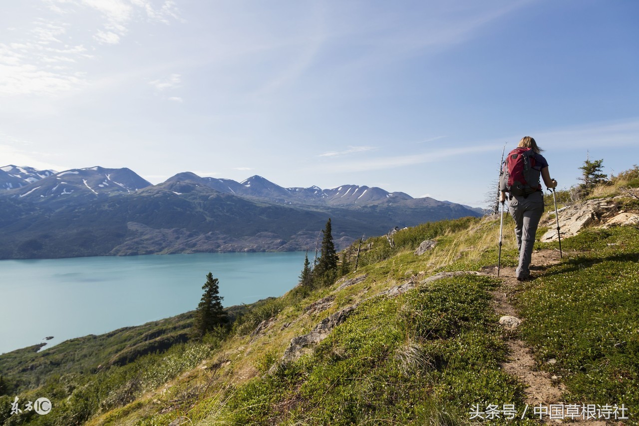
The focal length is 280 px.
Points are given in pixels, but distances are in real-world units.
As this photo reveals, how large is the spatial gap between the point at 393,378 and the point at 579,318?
375cm

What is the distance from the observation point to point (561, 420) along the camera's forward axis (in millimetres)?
3609

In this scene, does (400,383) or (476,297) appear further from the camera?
(476,297)

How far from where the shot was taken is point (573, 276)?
6.79m

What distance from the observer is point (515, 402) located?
3.96 m

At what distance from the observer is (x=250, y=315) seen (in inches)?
1096

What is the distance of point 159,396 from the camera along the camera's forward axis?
32.4 ft

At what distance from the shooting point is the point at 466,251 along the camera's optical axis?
1402 cm

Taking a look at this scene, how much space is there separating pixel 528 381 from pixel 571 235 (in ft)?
31.9

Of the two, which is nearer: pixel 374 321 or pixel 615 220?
pixel 374 321

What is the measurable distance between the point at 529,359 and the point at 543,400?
940mm

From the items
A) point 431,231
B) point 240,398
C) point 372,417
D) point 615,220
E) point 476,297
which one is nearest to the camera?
point 372,417

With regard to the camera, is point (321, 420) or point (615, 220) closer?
point (321, 420)

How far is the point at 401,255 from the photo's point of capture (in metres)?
21.5

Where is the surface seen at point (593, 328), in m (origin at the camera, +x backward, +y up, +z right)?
(-4.79, -2.00, 4.74)

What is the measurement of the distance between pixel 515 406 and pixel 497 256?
7669 mm

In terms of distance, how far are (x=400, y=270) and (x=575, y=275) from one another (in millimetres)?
8699

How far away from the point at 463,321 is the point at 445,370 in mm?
1587

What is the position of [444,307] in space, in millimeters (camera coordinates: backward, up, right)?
(-6305, -2157, 2844)

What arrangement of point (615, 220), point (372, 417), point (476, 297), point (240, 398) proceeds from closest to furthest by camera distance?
point (372, 417) < point (240, 398) < point (476, 297) < point (615, 220)

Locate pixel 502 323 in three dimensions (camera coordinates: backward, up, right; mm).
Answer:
(-5793, -2316, 3834)

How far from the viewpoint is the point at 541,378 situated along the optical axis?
4316 millimetres

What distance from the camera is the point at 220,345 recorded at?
878 inches
